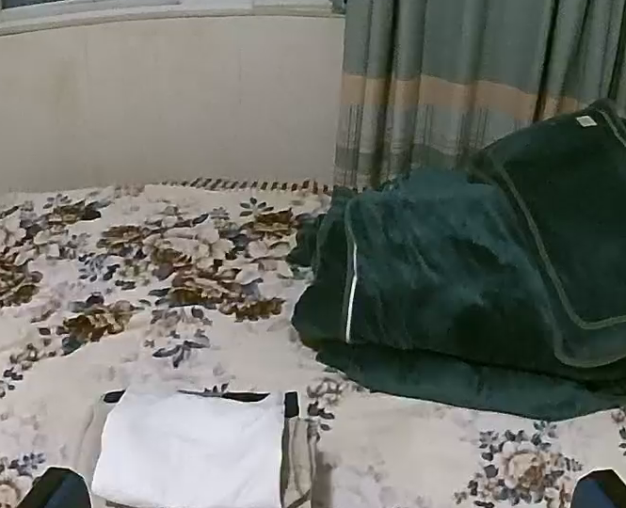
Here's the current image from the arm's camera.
sensor-to-surface at <43, 400> distance	928 mm
the surface at <24, 327> camera depth	1095 mm
camera-to-surface at <213, 238> distance	1391 mm
the surface at <483, 273> camera depth	994 mm
the surface at <216, 445> z-depth	662 mm
